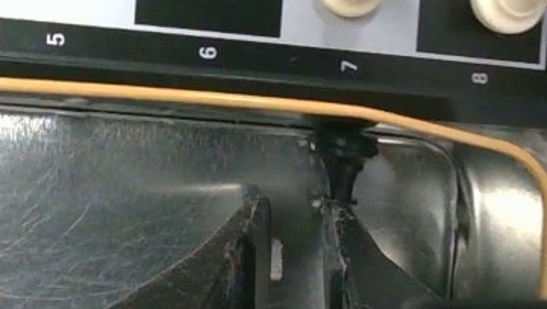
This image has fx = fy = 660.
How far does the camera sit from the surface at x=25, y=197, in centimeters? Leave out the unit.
15.4
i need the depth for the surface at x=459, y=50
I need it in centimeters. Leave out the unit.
15.0
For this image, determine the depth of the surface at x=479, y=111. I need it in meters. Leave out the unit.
0.152
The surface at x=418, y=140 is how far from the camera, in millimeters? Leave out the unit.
162
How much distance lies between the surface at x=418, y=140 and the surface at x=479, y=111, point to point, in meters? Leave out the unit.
0.017
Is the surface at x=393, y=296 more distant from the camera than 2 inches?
yes
